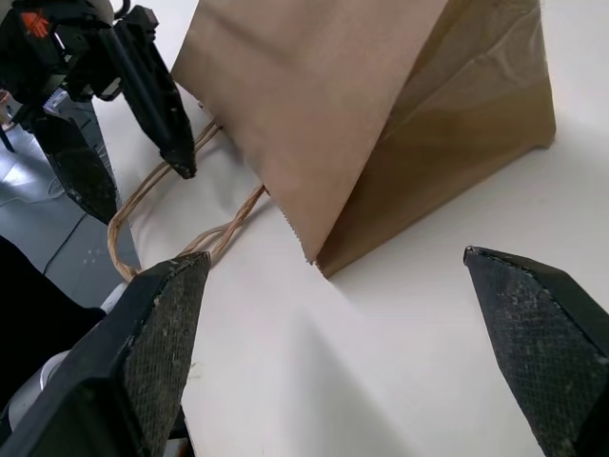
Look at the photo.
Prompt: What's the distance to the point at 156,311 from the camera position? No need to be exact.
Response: 67 mm

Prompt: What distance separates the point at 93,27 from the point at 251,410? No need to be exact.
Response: 195 mm

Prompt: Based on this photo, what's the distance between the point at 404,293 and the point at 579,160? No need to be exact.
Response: 90 mm

